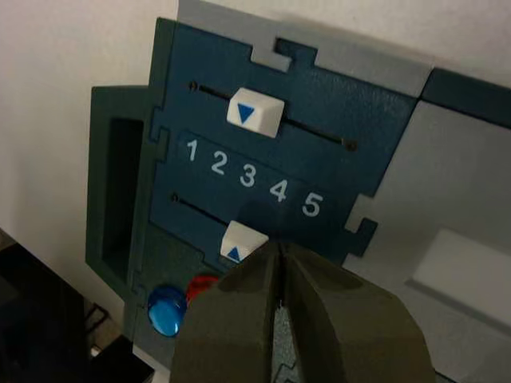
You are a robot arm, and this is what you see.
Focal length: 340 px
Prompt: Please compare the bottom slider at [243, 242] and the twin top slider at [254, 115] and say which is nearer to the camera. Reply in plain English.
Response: The twin top slider.

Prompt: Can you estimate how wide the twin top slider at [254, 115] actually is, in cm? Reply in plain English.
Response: 2.0 cm or so.

